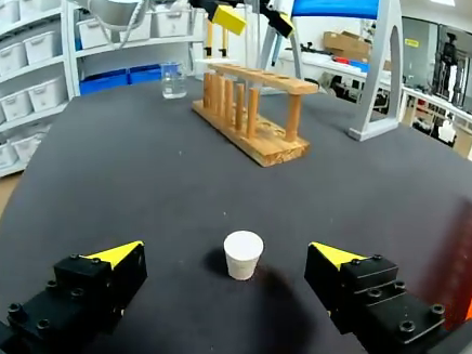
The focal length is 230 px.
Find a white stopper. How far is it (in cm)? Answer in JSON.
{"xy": [243, 254], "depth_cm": 11.4}
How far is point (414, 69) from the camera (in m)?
3.76
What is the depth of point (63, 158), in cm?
25.9
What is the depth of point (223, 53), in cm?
201.6
